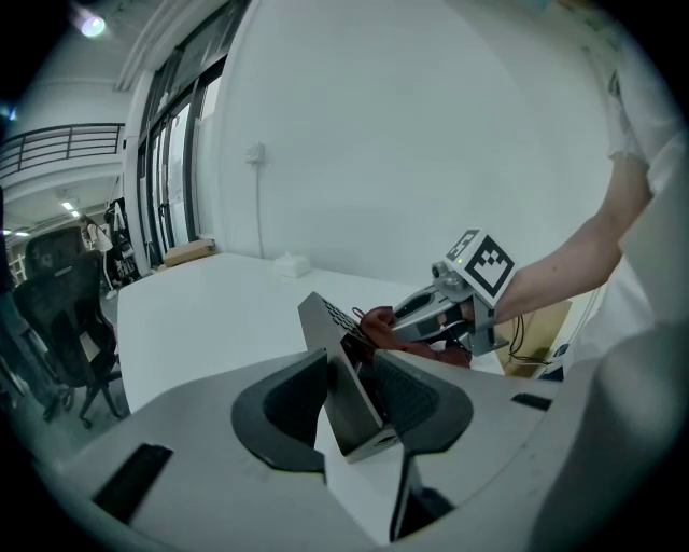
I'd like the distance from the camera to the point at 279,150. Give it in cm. 58.6 centimeters
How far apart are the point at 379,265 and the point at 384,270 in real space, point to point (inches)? 1.1 inches
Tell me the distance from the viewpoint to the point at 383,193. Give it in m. 0.543 meters
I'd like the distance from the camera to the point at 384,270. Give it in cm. 63.3 centimeters
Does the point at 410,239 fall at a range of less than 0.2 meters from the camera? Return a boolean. false
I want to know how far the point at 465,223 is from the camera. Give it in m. 0.493 meters
